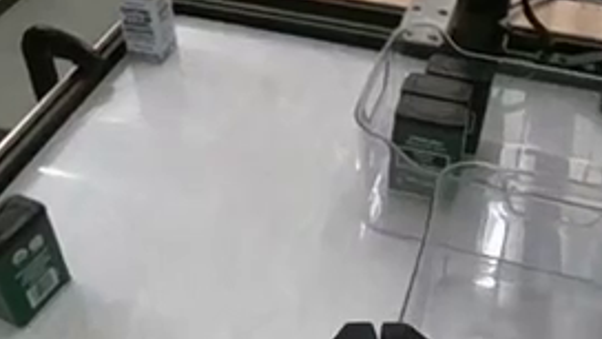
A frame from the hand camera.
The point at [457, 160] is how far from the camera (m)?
approx. 0.601 m
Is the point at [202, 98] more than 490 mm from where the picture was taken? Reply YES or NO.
YES
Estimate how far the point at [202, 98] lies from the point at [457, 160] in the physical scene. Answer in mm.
approx. 280 mm
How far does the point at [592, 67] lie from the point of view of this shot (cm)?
approx. 75.2 cm
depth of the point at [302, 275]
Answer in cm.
approx. 57.2 cm
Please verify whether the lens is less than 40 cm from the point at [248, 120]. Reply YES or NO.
NO
